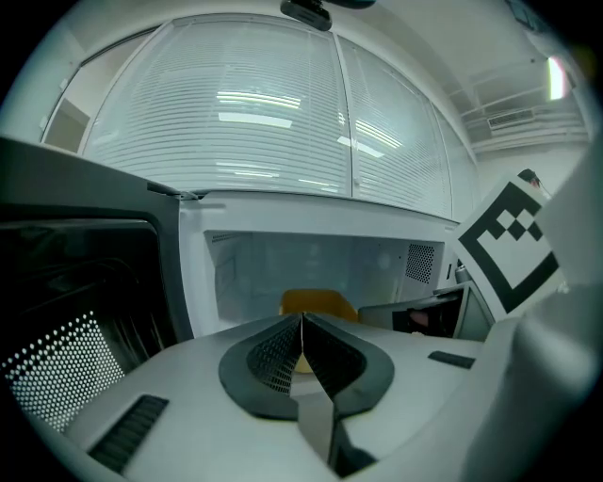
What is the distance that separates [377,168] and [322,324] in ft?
2.065

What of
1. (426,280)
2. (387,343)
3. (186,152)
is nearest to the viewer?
(387,343)

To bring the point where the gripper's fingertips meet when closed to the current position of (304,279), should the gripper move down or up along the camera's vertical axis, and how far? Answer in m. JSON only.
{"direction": "down", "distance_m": 0.051}

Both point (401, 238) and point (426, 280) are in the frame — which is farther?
point (426, 280)

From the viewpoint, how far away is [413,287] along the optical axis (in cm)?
19.3

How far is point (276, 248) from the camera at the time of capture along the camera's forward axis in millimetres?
369

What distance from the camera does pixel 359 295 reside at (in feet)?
1.144

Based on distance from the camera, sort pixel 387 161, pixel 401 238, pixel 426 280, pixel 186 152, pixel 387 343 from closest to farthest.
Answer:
1. pixel 387 343
2. pixel 401 238
3. pixel 426 280
4. pixel 186 152
5. pixel 387 161

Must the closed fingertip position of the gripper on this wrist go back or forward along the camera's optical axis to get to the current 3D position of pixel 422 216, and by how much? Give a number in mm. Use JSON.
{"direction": "forward", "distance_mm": 20}

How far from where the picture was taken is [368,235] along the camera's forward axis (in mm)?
120

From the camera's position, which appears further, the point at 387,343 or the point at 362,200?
the point at 362,200

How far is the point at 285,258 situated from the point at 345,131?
524mm

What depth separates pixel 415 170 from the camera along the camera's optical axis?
0.594 meters

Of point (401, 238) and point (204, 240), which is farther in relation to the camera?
point (401, 238)

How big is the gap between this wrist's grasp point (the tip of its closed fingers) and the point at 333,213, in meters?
0.079

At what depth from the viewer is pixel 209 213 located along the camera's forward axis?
0.094 m

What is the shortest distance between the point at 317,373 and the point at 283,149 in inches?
19.99

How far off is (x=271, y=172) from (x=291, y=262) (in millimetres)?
272

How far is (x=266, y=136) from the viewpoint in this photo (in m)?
0.380

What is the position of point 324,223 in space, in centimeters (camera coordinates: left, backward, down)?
(-1.9, -11.0, -1.5)

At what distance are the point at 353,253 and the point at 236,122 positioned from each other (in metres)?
0.548

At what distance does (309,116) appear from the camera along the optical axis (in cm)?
41.1

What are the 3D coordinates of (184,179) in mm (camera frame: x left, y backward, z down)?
(338, -322, -183)

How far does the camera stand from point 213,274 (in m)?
0.114

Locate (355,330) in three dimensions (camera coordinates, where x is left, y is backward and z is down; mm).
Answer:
(-32, -73, 53)

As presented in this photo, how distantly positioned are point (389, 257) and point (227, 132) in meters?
0.555

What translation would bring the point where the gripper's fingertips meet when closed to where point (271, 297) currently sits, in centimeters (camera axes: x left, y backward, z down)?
(8.8, -25.9, 9.6)
